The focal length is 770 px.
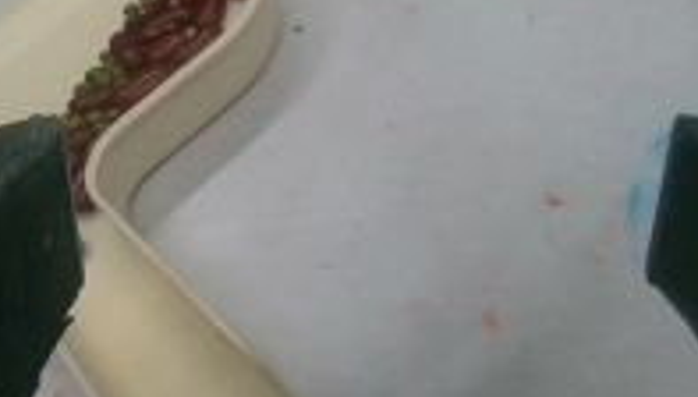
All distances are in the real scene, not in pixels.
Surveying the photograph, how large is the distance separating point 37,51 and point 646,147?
0.563 ft

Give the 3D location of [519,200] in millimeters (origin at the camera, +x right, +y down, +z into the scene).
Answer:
(35, 0, 161)

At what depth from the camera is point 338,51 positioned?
0.197m

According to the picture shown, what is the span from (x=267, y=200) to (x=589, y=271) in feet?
0.236

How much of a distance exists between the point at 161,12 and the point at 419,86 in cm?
7.6

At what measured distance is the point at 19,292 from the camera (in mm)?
88

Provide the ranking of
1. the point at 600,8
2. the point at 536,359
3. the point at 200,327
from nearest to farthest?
1. the point at 536,359
2. the point at 200,327
3. the point at 600,8

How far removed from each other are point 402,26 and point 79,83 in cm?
9.2

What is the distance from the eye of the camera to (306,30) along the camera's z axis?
0.204m

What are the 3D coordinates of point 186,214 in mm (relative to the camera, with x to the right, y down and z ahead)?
(-38, 4, 180)

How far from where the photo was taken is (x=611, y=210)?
0.508ft

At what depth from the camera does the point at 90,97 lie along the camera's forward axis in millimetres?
201

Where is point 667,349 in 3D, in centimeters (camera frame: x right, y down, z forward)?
(5.7, 2.7, 13.8)

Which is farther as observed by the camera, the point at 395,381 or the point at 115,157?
the point at 115,157

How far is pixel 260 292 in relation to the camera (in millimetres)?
164

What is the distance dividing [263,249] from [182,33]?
6.8 cm

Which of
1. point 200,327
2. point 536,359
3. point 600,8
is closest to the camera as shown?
point 536,359

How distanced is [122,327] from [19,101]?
0.087 metres

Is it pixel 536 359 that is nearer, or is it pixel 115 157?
pixel 536 359

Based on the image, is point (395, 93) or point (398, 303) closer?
point (398, 303)

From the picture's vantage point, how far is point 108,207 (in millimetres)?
160

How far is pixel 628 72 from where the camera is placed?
0.172m

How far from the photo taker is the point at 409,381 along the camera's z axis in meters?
0.146
